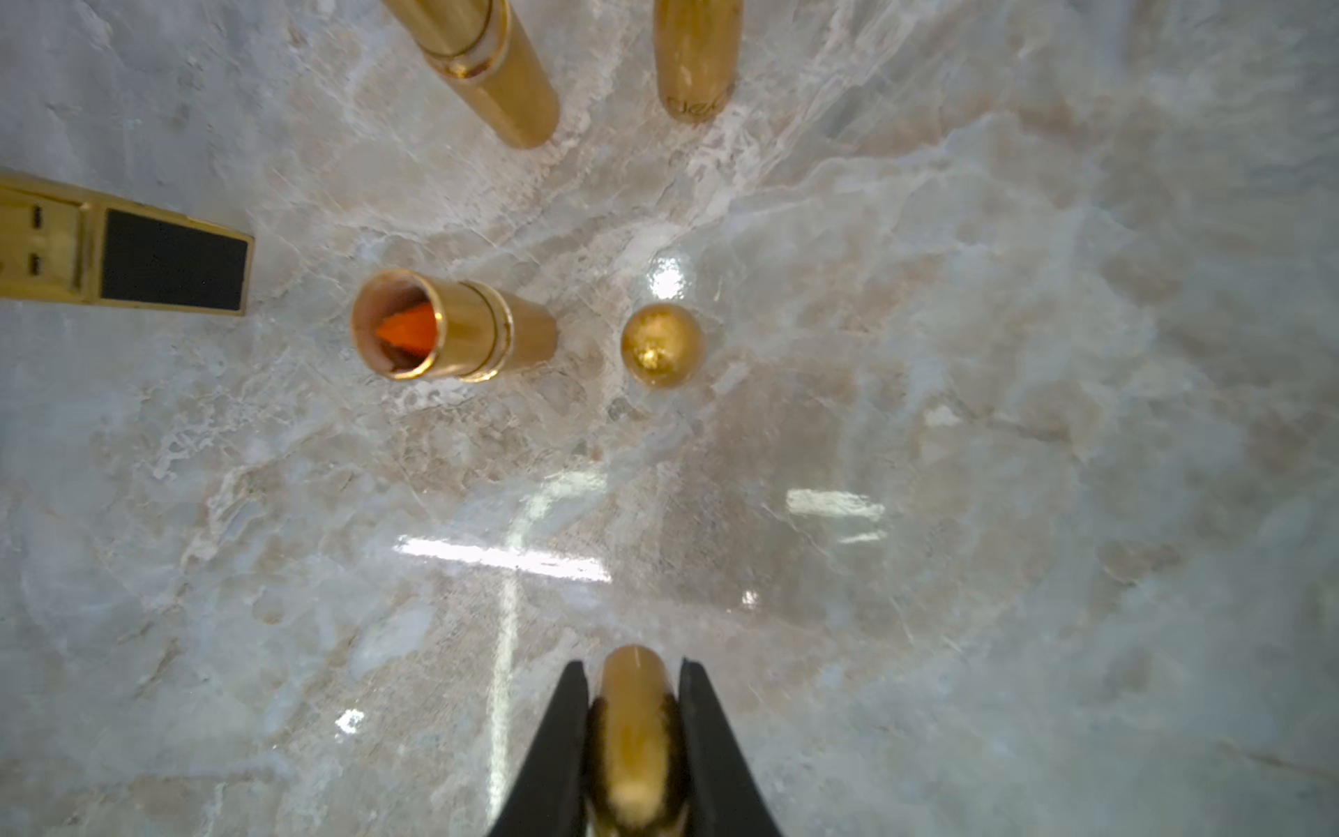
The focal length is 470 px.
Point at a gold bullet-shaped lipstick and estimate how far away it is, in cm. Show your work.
Location: (685, 82)
Edges: (656, 61), (736, 61)
Apparent size = 736 − 656 = 80 px
Physical size ≈ 1.8 cm
Depth = focal length × physical size / apparent size = 470 × 1.8 / 80 = 10.6 cm
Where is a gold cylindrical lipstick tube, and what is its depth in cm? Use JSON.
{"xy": [495, 333], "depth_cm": 9.2}
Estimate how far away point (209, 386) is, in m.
0.147
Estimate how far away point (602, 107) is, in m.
0.123
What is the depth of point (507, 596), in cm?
14.3
